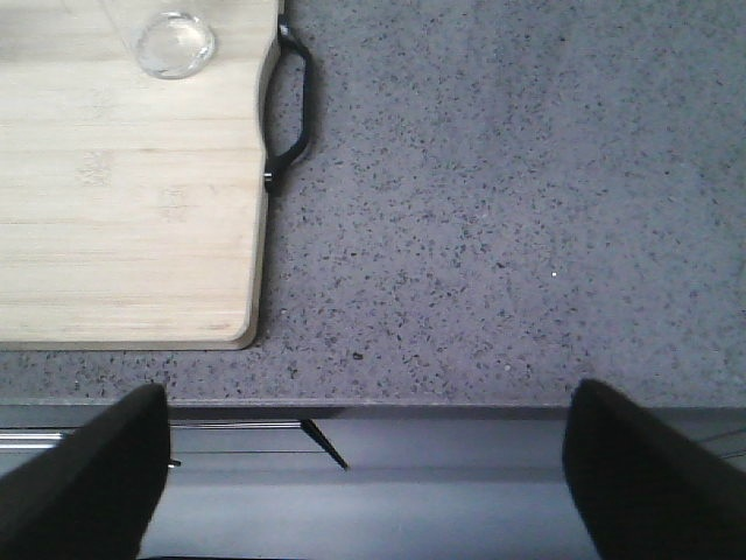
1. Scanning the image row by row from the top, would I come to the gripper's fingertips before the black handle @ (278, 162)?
No.
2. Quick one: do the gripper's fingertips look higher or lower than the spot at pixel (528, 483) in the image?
In the image, the gripper's fingertips appear higher than the spot at pixel (528, 483).
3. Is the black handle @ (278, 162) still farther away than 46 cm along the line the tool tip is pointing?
No
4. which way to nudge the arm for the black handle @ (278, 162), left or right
It's left for the black handle @ (278, 162).
